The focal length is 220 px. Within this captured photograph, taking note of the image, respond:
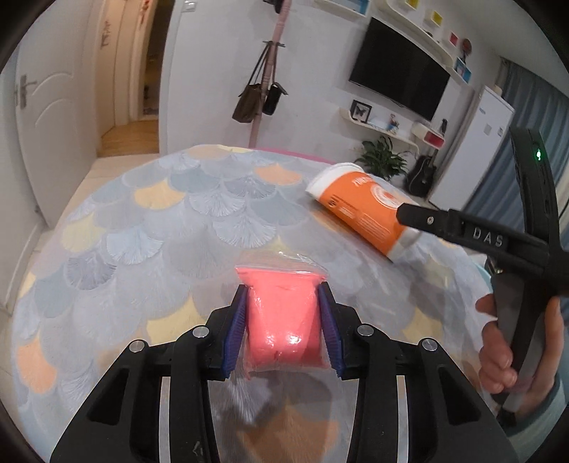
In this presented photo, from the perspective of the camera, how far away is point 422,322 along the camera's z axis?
0.16 m

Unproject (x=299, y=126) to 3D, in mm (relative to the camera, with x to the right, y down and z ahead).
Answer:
(120, -863, 1579)

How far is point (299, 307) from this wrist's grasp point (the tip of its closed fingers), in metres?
0.03

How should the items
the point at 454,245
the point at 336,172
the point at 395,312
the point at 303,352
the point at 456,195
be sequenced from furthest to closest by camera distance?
1. the point at 456,195
2. the point at 454,245
3. the point at 336,172
4. the point at 395,312
5. the point at 303,352

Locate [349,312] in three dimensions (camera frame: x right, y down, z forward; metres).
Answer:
(0.028, 0.033, 0.088)

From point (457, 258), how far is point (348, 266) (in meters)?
0.21

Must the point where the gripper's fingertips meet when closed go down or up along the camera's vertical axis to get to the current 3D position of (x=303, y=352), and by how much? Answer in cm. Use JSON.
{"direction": "down", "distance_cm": 2.1}

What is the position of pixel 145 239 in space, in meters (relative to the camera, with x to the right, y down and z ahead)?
(-0.118, 0.003, 0.159)

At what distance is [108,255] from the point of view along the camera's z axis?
138mm

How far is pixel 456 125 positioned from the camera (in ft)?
5.75

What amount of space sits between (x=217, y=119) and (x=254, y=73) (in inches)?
19.56

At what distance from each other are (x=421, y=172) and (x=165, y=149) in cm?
261.0

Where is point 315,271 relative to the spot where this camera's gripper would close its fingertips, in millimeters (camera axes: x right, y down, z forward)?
(27, -5, 49)

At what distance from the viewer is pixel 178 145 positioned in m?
1.46

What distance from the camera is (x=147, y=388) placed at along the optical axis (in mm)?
47

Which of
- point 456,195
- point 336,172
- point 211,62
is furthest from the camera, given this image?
point 456,195

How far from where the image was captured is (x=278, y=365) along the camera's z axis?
0.10 meters

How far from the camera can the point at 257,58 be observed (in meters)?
1.11

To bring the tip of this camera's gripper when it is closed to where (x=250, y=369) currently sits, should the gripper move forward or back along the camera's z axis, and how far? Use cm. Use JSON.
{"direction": "back", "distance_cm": 2.6}

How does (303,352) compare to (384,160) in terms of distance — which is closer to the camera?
(303,352)

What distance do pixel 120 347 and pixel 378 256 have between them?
0.785ft

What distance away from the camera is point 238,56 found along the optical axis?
3.525ft

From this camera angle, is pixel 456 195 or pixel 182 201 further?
pixel 456 195

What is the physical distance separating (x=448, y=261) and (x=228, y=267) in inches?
11.12

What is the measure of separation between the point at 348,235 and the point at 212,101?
5.033ft

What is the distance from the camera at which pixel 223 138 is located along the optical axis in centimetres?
151.5

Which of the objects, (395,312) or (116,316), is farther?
(395,312)
